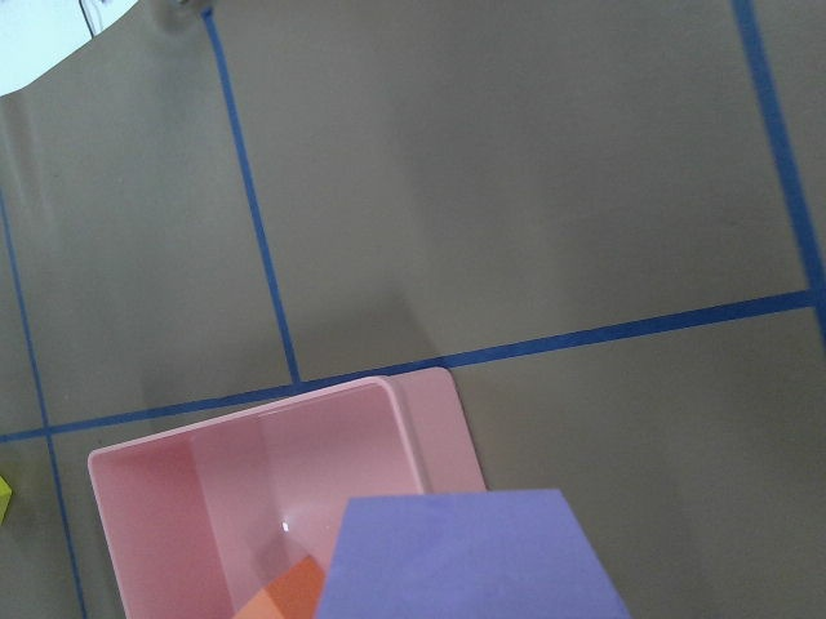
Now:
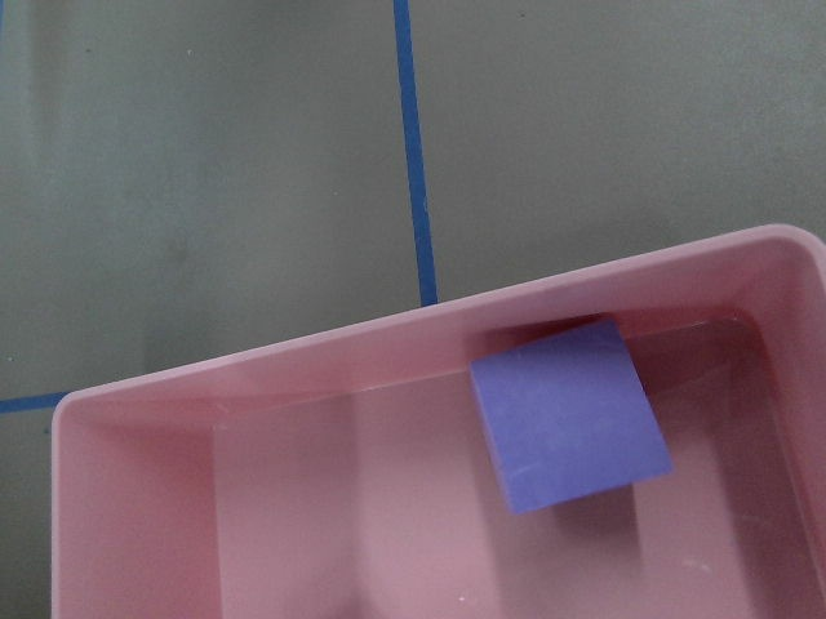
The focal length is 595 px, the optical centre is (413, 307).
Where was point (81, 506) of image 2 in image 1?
[116, 506]
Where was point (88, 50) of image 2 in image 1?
[56, 175]
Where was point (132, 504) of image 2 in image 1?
[146, 497]
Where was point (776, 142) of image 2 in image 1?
[455, 254]
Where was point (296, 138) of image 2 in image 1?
[197, 246]
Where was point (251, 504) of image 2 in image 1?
[218, 482]
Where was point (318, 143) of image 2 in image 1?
[210, 250]
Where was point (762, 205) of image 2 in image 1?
[450, 296]
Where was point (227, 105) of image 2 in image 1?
[152, 221]
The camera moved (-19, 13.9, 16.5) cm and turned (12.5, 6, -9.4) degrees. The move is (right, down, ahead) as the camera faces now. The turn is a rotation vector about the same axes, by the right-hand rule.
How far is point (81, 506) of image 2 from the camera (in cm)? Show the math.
Match in image 1: (116, 506)
Lens distortion: small
Corrected for the turn = (116, 506) rotated by (-12.5, -6, 9.4) degrees = (-48, 615)
Disparity in x = -48 - 81 = -129 px
Pixels from centre = -48 - 413 = -461 px
Depth = (focal length × move right - pixels from centre × move ahead) / disparity = (595 × (-19) - (-461) × 16.5) / (-129) = (-11305 - (-7606.5)) / (-129) = -3698.5 / (-129) = 28.7 cm
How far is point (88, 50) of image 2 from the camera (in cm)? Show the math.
Match in image 1: (56, 175)
Lens distortion: small
Corrected for the turn = (56, 175) rotated by (-12.5, -6, 9.4) degrees = (-2, 239)
Disparity in y = 239 - 50 = 189 px
Pixels from centre = 239 - 307 = -68 px
Depth = (focal length × move down - pixels from centre × move ahead) / disparity = (595 × 13.9 - (-68) × 16.5) / 189 = (8270.5 - (-1122)) / 189 = 9392.5 / 189 = 49.7 cm
